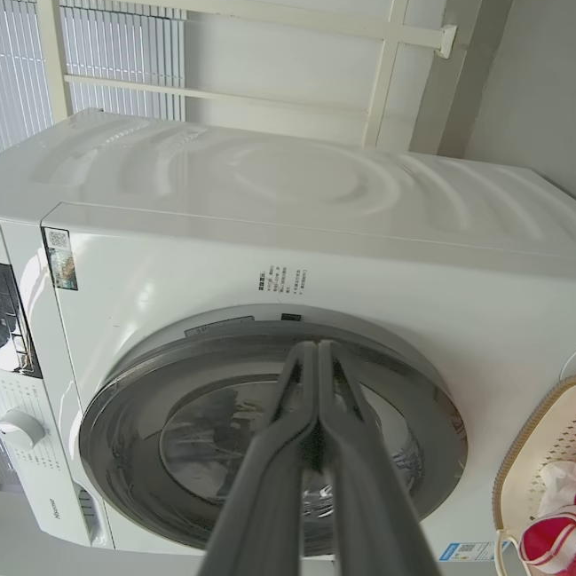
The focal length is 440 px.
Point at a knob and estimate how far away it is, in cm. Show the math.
Position in the image: (18, 428)
Edge pixels: (4, 414), (35, 445)
Apparent span = sqrt((35 - 4)^2 + (445 - 414)^2) = 44 px
Physical span: about 5.6 cm
Depth = focal length * physical span / apparent span = 440 * 5.6 / 44 = 56.0 cm
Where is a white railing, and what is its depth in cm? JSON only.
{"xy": [389, 30], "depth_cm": 105.9}
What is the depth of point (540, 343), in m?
0.480
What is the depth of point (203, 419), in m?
0.546
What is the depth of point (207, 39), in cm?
114.9
